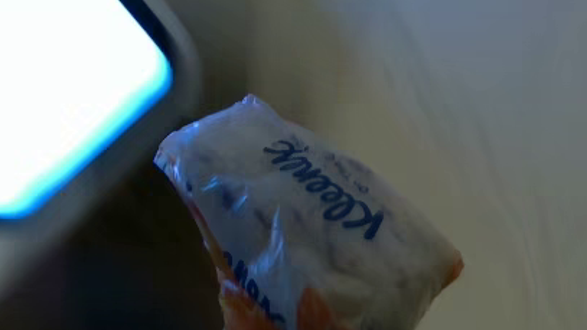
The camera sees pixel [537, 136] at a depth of 18.5 centimeters.
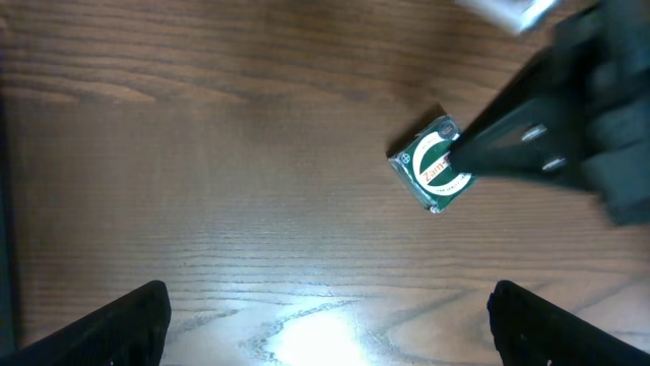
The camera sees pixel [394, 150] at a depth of 30.4 centimeters.
